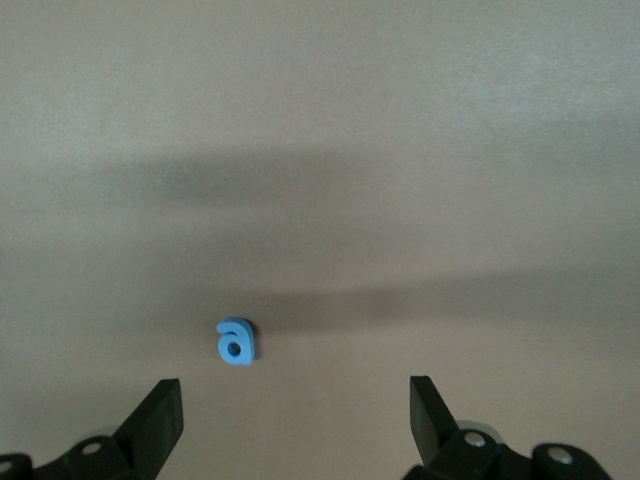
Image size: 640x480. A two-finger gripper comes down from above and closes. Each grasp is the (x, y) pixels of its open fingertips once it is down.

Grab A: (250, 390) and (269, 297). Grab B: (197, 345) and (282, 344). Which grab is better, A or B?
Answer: B

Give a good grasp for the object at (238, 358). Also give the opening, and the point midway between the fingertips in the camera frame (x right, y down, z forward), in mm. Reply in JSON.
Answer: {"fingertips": [[207, 337], [269, 340]], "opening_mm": 45, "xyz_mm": [-59, 69, 273]}

